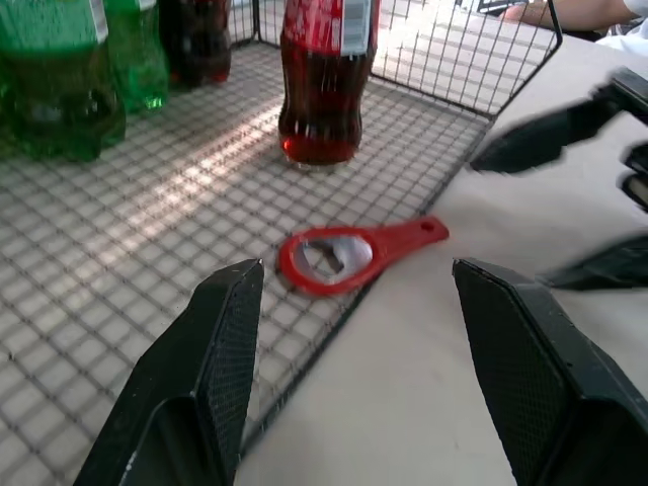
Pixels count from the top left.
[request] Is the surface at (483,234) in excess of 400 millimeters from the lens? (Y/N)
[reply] N
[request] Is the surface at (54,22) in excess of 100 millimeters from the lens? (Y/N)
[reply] Y
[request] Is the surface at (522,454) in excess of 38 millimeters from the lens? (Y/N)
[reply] Y
